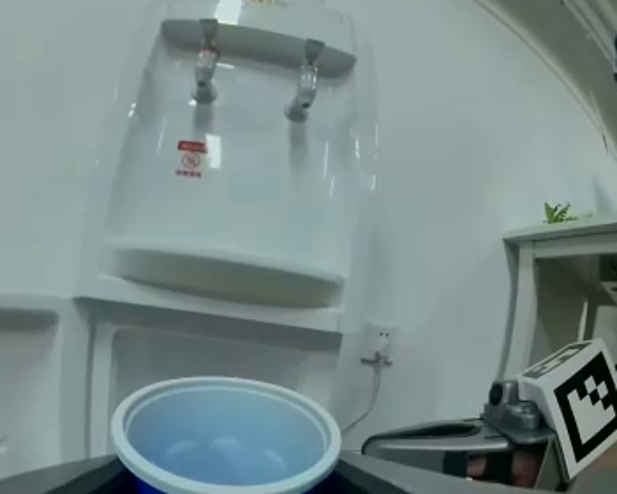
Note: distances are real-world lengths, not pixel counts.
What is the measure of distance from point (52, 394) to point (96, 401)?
0.05 m

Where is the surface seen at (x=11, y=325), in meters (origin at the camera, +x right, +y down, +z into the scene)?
(-0.270, 0.057, 0.140)

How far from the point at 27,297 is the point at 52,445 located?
6.55 inches

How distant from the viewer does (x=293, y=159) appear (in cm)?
32.1

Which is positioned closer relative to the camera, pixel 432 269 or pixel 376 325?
pixel 376 325

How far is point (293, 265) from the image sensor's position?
23.0cm

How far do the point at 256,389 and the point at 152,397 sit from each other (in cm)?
4.3

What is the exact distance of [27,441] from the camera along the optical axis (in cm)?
12.4

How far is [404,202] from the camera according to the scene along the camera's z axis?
70.9 centimetres

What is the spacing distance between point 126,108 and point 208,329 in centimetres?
25.6

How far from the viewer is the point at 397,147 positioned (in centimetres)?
73.7

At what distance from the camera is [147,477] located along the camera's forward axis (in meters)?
0.05

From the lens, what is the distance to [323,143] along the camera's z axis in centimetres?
34.0

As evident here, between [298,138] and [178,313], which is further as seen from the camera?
[298,138]

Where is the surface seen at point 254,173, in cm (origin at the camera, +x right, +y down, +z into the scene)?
(-5.7, -8.3, 30.0)

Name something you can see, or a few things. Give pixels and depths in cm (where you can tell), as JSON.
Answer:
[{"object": "dispenser", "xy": [238, 184], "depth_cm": 29.1}, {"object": "cup", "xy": [228, 482]}]

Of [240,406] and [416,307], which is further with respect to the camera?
[416,307]

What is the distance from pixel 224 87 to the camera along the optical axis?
1.018ft
